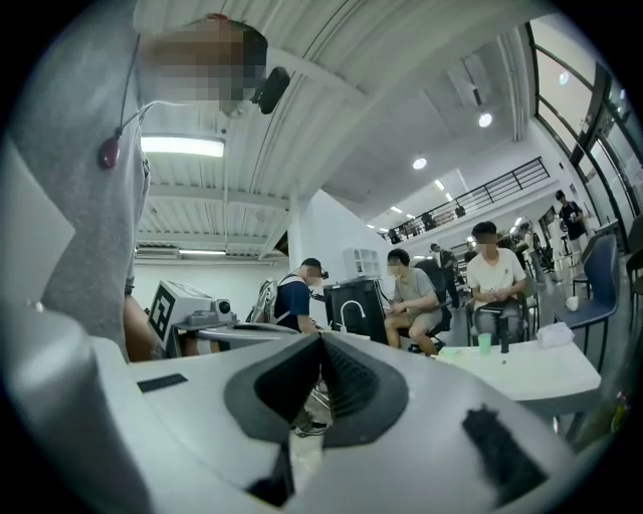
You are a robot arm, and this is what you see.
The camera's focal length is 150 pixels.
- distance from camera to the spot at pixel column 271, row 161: 167 centimeters
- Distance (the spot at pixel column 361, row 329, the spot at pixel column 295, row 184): 215 centimeters
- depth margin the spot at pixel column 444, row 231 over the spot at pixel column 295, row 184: 251 centimeters
